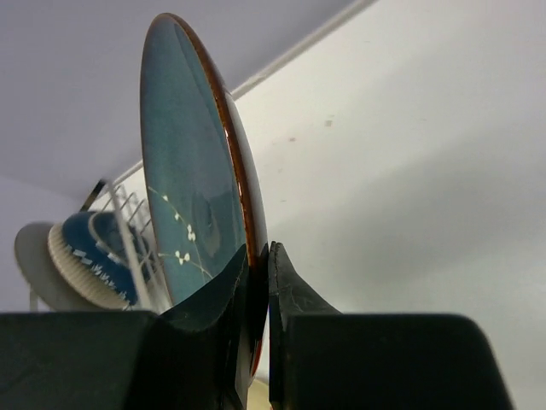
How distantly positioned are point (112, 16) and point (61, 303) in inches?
16.69

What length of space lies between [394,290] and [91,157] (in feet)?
2.386

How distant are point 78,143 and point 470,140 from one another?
74.1 cm

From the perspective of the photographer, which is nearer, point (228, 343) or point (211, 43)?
point (228, 343)

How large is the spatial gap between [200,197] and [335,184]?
0.240 metres

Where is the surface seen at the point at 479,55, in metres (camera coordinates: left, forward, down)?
(-0.219, 0.355, -0.162)

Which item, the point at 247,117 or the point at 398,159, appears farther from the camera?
the point at 247,117

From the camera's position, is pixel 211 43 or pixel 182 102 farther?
pixel 211 43

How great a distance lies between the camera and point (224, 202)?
0.637 ft

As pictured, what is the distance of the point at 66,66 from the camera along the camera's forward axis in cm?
55.5

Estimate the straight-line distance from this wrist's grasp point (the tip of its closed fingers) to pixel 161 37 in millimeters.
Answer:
133

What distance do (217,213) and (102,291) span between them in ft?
1.303

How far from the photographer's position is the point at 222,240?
0.205 metres

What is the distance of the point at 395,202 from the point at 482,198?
0.271ft

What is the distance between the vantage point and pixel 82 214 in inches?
22.72

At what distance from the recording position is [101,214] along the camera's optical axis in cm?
58.9

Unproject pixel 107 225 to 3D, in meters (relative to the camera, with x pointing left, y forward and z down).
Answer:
(0.284, 0.571, 0.030)

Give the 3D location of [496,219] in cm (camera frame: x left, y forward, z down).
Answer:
(-20.1, 30.1, 1.1)

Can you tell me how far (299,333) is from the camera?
0.123ft

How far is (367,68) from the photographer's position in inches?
17.60

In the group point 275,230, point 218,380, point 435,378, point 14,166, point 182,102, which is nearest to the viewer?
point 435,378

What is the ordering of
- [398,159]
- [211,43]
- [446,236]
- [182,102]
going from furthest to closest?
1. [211,43]
2. [398,159]
3. [446,236]
4. [182,102]

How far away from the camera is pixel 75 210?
3.029 feet

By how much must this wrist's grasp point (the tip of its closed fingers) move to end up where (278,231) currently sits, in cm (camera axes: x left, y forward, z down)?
(-1.1, 31.1, 1.3)

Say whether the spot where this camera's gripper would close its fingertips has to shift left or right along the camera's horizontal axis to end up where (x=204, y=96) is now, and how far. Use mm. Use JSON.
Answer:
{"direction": "left", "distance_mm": 33}

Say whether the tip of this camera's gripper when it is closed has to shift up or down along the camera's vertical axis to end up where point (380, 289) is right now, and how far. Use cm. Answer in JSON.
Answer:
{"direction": "down", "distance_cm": 6.5}

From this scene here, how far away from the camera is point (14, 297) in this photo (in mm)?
744
